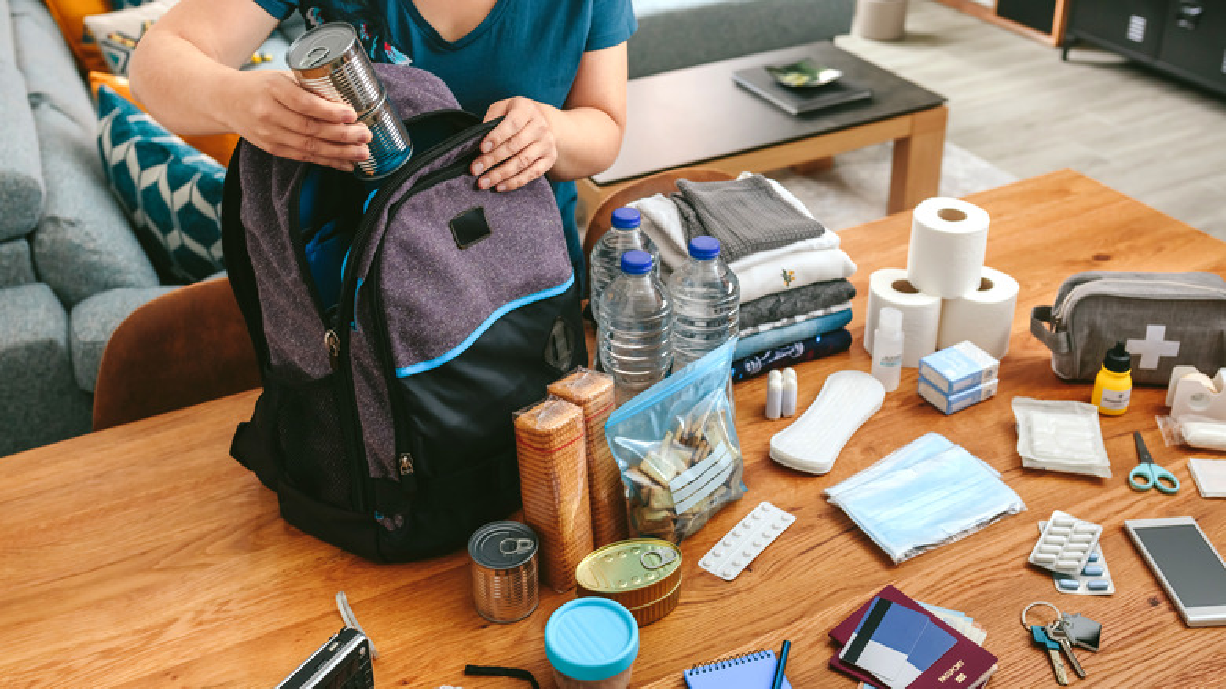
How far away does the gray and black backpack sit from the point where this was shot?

1.20 m

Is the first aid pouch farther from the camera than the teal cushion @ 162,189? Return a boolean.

false

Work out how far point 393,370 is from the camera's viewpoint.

1.21 m

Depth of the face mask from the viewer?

1.32 m

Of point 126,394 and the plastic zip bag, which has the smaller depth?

the plastic zip bag

